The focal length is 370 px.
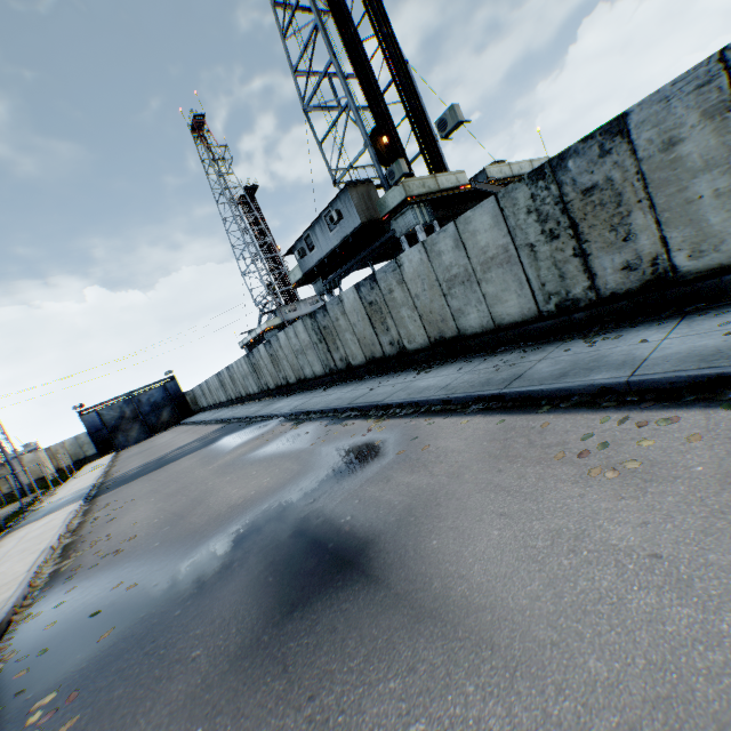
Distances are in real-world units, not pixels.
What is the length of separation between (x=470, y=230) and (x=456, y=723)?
28.9 feet

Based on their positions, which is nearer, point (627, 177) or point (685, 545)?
point (685, 545)

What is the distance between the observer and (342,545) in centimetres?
407

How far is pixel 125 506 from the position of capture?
36.6 feet

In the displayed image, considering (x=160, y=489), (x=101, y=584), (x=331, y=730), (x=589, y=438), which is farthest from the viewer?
(x=160, y=489)

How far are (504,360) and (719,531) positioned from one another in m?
5.95

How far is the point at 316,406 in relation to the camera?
13062 millimetres

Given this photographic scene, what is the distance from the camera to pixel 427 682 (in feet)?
7.29

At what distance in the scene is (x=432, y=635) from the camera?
2518 mm

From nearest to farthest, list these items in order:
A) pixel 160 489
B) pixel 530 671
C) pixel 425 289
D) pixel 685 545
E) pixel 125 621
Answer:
pixel 530 671, pixel 685 545, pixel 125 621, pixel 425 289, pixel 160 489

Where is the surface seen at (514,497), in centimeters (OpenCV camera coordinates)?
(147, 130, 361)

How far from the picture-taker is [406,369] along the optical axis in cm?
1238

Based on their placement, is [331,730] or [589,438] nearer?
[331,730]

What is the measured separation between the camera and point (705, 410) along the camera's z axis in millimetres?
3672

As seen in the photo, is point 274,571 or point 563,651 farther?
point 274,571

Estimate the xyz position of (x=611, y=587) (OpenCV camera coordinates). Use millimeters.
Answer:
(1557, 1406, 2312)

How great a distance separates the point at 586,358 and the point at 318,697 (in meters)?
5.83

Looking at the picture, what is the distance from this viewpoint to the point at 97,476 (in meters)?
22.2

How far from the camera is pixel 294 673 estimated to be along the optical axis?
270cm

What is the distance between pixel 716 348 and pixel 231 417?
22.9m

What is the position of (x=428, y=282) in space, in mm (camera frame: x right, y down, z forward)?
(1805, -2358, 10406)

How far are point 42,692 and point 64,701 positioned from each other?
56 cm

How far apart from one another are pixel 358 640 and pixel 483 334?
8148mm
